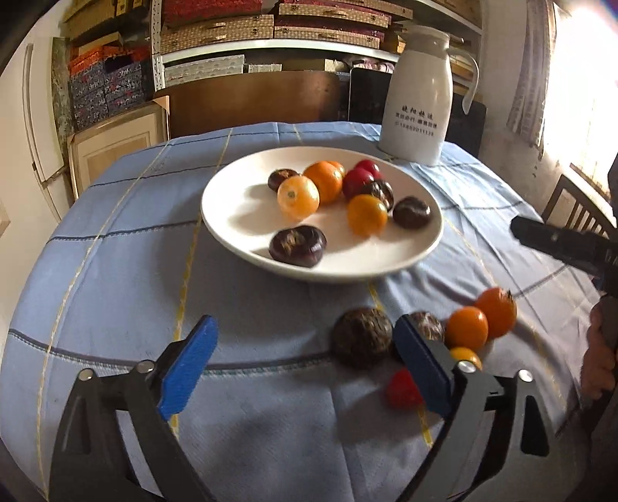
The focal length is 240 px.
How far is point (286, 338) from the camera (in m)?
0.159
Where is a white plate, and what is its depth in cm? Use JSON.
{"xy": [241, 213], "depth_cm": 24.7}
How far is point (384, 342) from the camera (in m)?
0.135
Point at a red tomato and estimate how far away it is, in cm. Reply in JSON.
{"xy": [355, 178], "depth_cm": 24.7}
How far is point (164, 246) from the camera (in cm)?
21.9
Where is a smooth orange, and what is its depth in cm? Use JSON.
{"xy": [323, 173], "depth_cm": 23.9}
